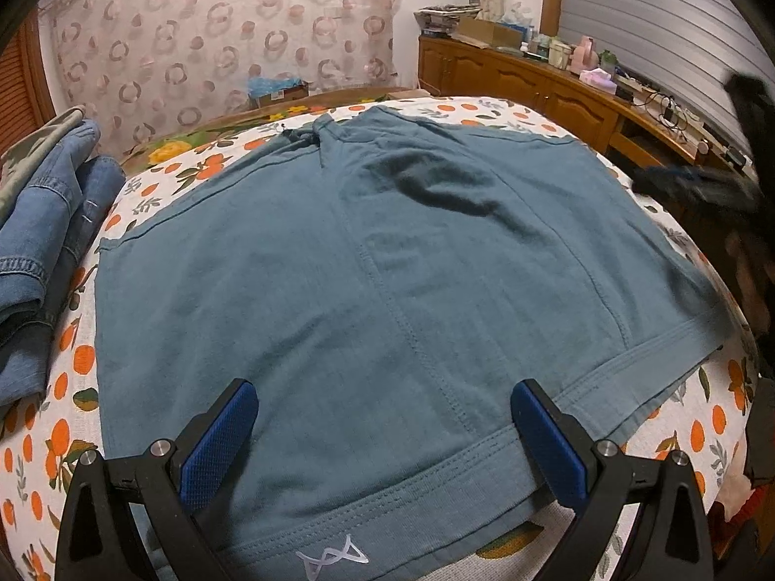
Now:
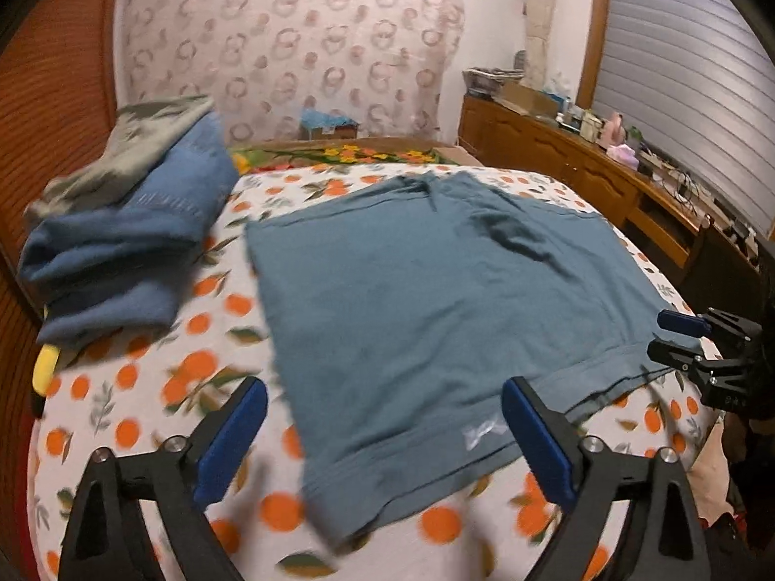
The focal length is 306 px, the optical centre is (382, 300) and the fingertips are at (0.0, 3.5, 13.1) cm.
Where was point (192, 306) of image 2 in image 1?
[57, 364]
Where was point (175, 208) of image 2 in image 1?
[14, 267]
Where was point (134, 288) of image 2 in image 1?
[8, 362]
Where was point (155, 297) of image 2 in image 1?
[24, 365]
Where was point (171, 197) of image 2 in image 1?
[8, 256]
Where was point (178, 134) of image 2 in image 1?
[24, 174]
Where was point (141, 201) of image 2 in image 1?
out of view
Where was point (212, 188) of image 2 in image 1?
[47, 228]
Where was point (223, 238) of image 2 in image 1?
[88, 269]
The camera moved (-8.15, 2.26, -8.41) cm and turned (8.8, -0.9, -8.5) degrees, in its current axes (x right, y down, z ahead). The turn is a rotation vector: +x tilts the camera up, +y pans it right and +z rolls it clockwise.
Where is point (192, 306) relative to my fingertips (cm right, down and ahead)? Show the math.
Same point in image 1: (57, 364)
Lens distortion: too large to triangulate
Depth ≈ 19.1 cm
Right of the camera ≈ -13.8 cm
Down from the camera ≈ 0.4 cm
From the fingertips = (right, down, depth) − fingertips = (-13.8, 0.4, 19.1) − (0.0, 3.5, 13.1) = (-13.8, -3.1, 6.0) cm
Is that point where the fingertips would close? no
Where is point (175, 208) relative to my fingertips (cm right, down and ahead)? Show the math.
Same point in image 1: (14, 267)
Lens distortion: too large to triangulate
Depth ≈ 16.5 cm
Right of the camera ≈ -13.9 cm
Down from the camera ≈ -6.2 cm
From the fingertips = (right, down, depth) − fingertips = (-13.9, -6.2, 16.5) − (0.0, 3.5, 13.1) = (-13.9, -9.7, 3.4) cm
Is that point where the fingertips would close? no
